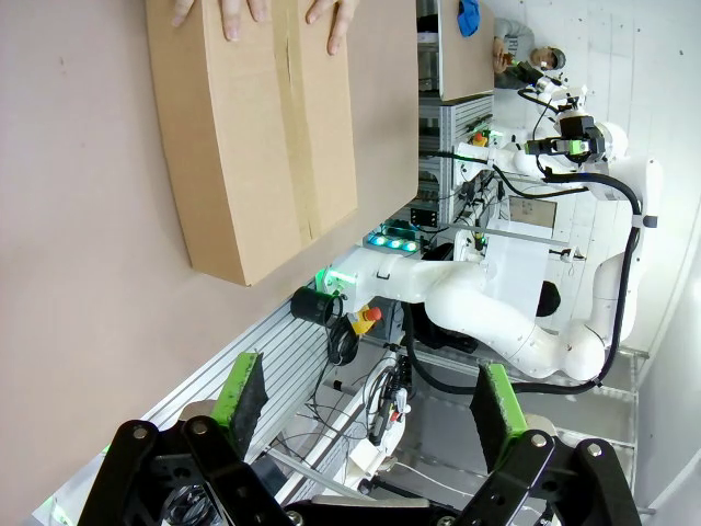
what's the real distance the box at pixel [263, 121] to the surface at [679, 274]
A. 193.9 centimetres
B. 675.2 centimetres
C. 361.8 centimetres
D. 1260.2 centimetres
C. 361.8 centimetres
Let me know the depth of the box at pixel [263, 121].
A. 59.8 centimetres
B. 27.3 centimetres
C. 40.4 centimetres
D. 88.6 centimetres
C. 40.4 centimetres
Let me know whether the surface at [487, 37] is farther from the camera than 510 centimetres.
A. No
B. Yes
A. No
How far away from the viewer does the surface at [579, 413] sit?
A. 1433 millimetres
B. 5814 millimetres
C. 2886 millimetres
C. 2886 millimetres
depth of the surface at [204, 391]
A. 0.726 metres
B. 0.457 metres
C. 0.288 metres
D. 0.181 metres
A. 0.726 metres
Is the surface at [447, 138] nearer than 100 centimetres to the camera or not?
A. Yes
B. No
B. No
